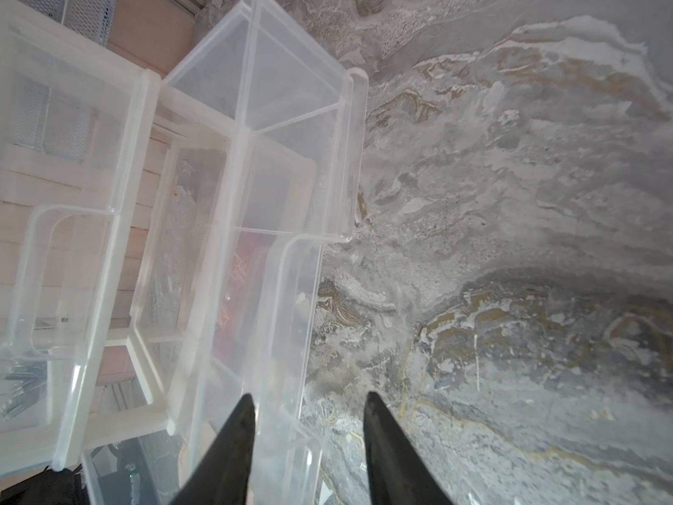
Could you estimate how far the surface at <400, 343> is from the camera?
18.3 cm
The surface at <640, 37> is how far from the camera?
13.4 cm
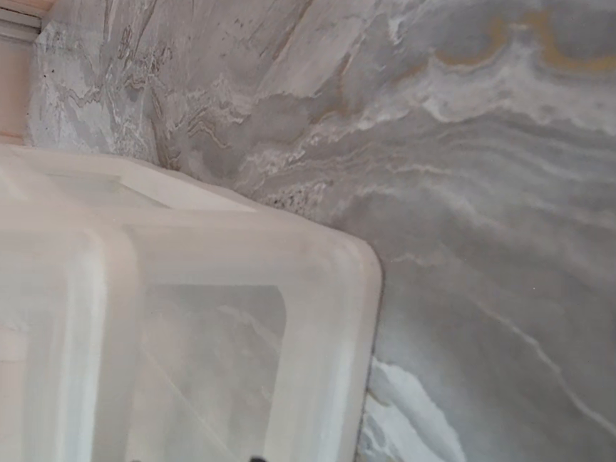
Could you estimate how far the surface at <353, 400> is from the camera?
13.1 cm
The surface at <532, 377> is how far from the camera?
10.3 cm
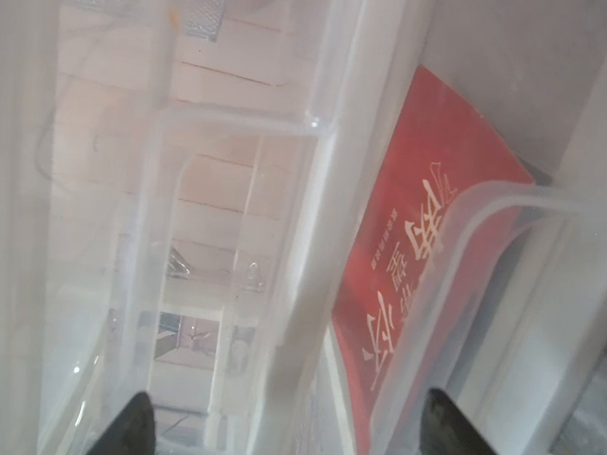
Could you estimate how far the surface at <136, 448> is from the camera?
8.7 cm
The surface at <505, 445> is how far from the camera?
12.9 cm
